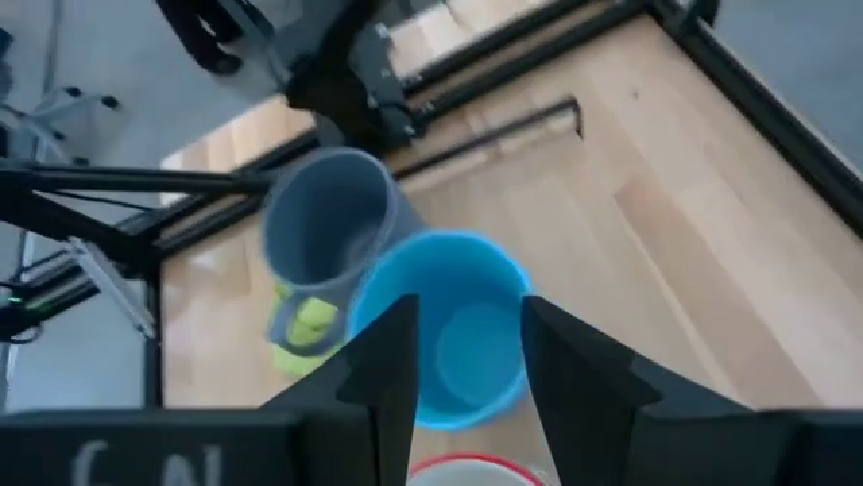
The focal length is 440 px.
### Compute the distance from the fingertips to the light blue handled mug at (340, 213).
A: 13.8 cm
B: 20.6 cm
B: 20.6 cm

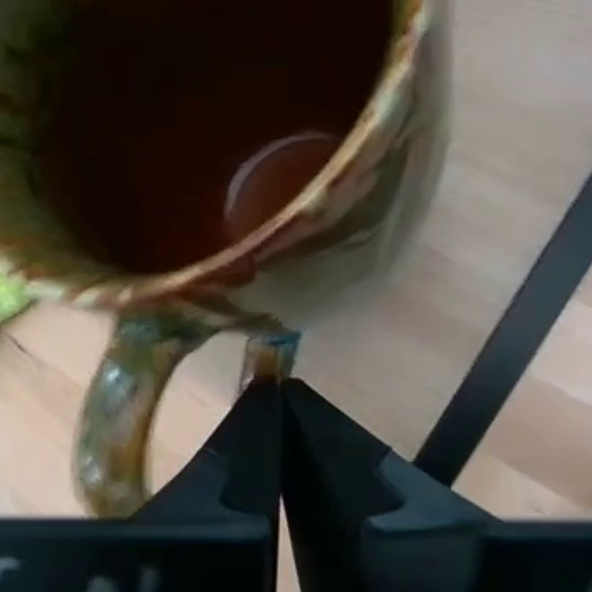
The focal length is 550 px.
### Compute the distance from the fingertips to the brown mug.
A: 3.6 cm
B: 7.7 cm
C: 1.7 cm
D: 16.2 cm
A: 3.6 cm

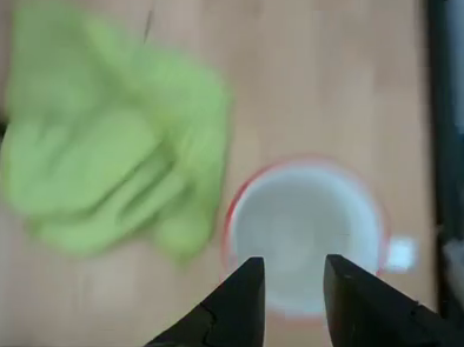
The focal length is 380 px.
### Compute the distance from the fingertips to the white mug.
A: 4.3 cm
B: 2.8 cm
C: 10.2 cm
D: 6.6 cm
C: 10.2 cm

